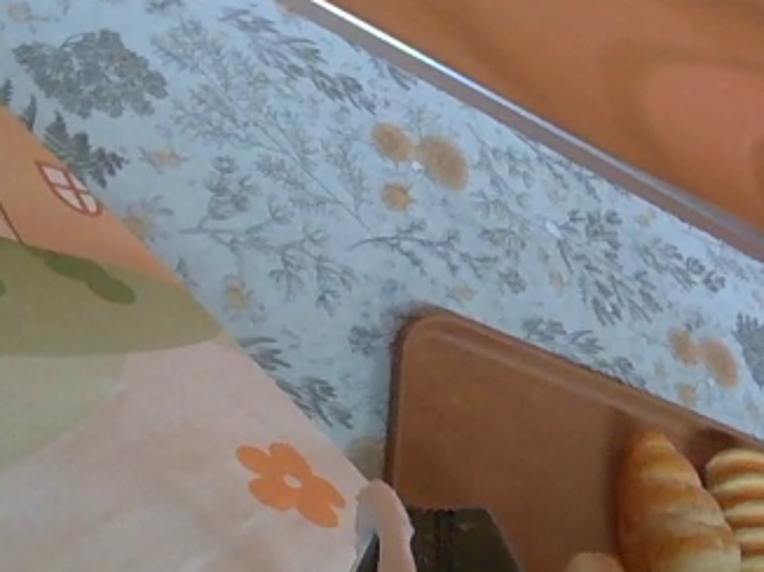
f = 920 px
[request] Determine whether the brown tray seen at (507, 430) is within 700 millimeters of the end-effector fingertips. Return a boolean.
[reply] True
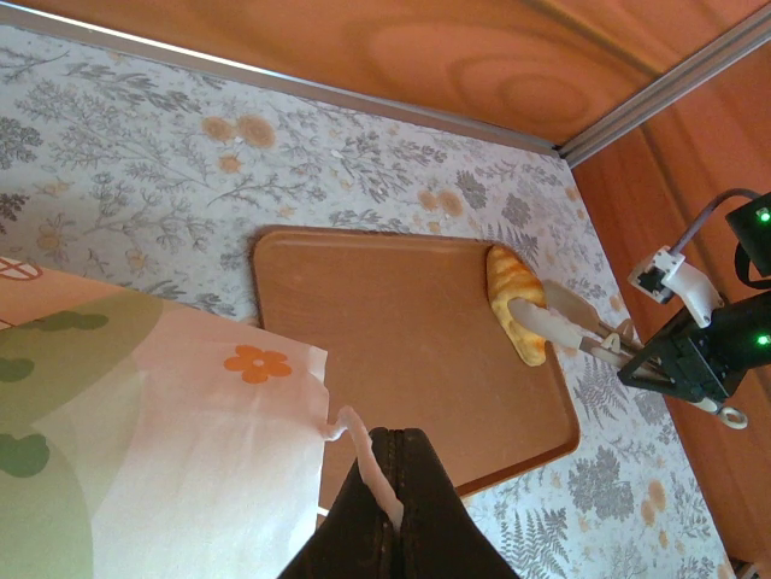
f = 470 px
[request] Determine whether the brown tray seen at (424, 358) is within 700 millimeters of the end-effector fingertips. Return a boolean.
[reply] True
